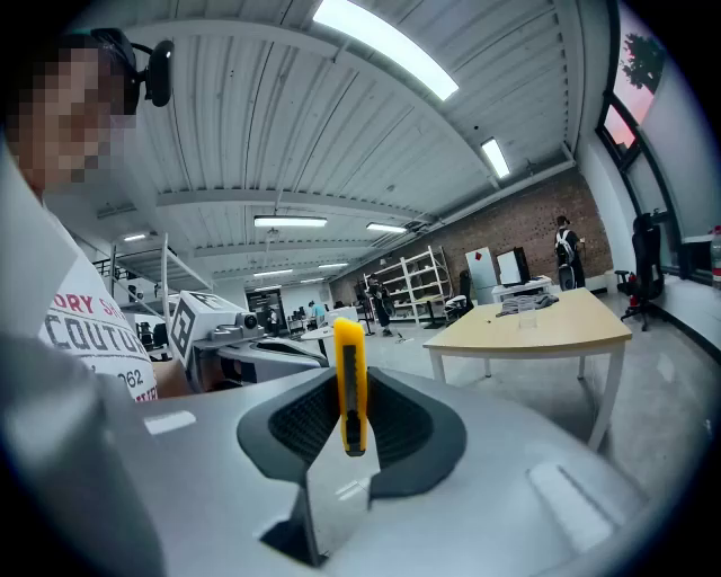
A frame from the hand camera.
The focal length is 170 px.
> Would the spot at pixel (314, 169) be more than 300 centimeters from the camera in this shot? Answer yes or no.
no
